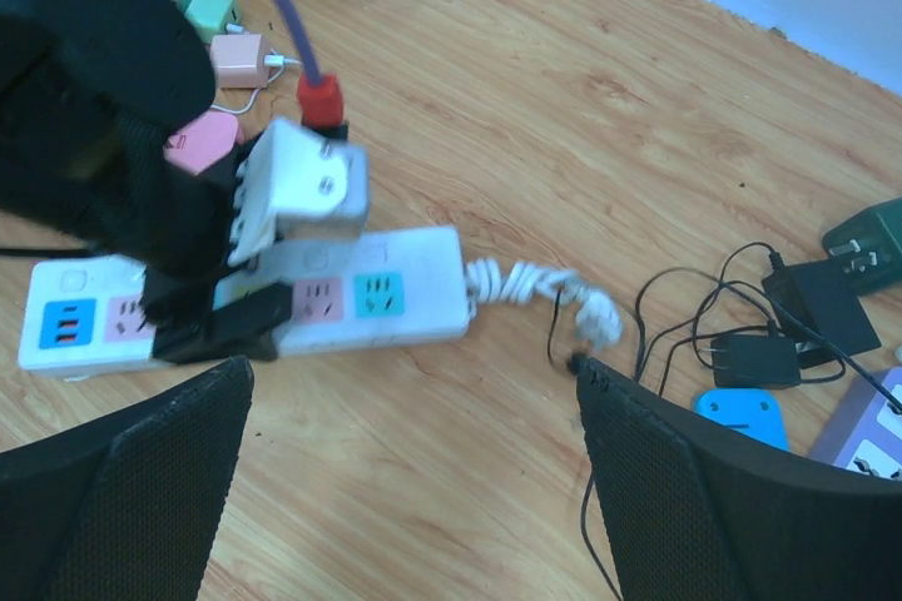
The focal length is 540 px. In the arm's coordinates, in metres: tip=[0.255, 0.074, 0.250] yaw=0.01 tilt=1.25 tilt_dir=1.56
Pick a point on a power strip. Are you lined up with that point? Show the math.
Power strip: at (378, 284)
Where the gripper would land if lowered vertically: (405, 453)
Gap right in the image ≈ -0.021 m
Gap up in the image ≈ 0.107 m
Image right, in the arm's axes = (cos(yaw), sin(yaw)) = (cos(0.01), sin(0.01)) = (1.000, 0.010)
Image up, in the arm's axes = (-sin(yaw), cos(yaw)) = (-0.010, 1.000)
Move = gap right · image right + gap up · image up = -0.021 · (1.000, 0.010) + 0.107 · (-0.010, 1.000) = (-0.022, 0.107) m
Goal = tip + move = (0.255, 0.074) + (-0.022, 0.107) = (0.233, 0.181) m
Length of the move = √((-0.022)² + 0.107²) = 0.109 m
Lined up (within 0.02 m)? 0.109 ≥ 0.02, so no
